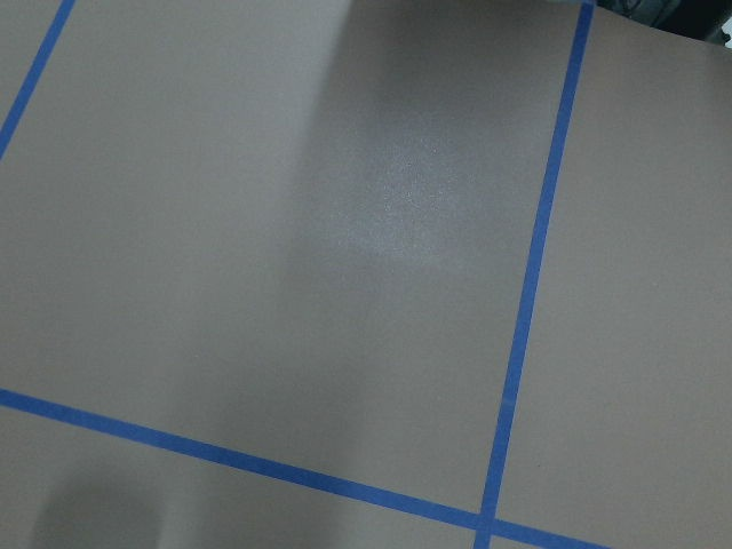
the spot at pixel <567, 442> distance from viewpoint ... 35.8 centimetres
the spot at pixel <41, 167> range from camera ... 38.2 centimetres
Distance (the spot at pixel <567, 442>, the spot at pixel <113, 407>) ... 30.5 centimetres
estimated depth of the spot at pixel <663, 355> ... 37.4 centimetres
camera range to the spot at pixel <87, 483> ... 33.7 centimetres
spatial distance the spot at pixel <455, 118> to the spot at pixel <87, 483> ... 36.2 centimetres
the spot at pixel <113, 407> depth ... 34.8 centimetres
